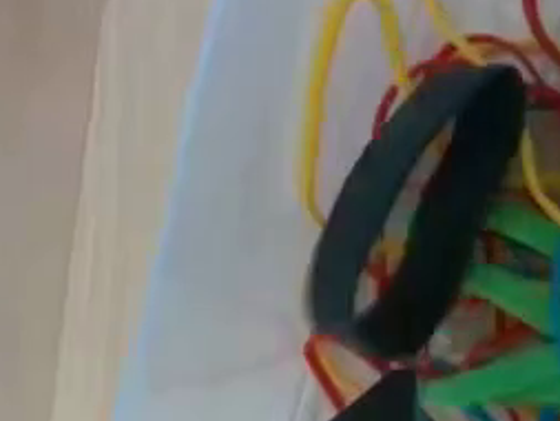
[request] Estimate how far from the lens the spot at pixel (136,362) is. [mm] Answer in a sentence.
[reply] Along the camera's viewing axis, the spot at pixel (136,362) is 202 millimeters out.
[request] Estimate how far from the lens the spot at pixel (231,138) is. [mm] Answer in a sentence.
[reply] Along the camera's viewing axis, the spot at pixel (231,138) is 186 millimeters out.
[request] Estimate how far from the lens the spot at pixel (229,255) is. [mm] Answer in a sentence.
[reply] Along the camera's viewing axis, the spot at pixel (229,255) is 189 millimeters out.
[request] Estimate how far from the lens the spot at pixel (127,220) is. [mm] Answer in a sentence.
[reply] Along the camera's viewing axis, the spot at pixel (127,220) is 199 millimeters out.
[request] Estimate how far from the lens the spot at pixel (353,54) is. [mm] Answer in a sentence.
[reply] Along the camera's viewing axis, the spot at pixel (353,54) is 172 millimeters out.
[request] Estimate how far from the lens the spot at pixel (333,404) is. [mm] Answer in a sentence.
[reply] Along the camera's viewing axis, the spot at pixel (333,404) is 176 millimeters out.
